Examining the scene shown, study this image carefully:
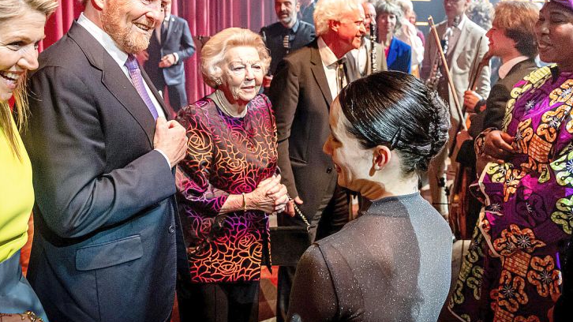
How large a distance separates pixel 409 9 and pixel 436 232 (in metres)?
6.31

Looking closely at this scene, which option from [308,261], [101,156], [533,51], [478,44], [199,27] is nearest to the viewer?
[308,261]

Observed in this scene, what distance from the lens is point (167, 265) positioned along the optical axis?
1.67 m

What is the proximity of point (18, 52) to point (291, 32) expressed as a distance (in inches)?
183

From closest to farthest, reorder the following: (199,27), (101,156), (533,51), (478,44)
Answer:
(101,156) < (533,51) < (478,44) < (199,27)

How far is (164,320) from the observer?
170 centimetres

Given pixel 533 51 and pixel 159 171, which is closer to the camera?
pixel 159 171

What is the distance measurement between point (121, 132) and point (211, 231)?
0.68m

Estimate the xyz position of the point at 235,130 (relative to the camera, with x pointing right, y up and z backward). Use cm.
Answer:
(-20, 12, -204)

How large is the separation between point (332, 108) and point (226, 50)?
101 cm

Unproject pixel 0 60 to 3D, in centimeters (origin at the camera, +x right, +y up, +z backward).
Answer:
(-63, 22, -114)

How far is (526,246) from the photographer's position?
1.97 metres

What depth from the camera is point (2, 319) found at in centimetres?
113

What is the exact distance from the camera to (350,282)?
1015 mm

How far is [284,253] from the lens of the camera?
7.50 ft

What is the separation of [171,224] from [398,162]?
2.74 ft

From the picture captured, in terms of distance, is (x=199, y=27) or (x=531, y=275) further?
(x=199, y=27)

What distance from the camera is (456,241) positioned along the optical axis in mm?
3465

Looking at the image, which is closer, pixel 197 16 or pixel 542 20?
pixel 542 20

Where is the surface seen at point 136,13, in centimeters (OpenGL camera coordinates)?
(-44, 43, -152)

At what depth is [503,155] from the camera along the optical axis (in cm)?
212

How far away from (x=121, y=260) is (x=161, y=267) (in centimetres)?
17

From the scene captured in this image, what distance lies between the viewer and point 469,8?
18.4 ft
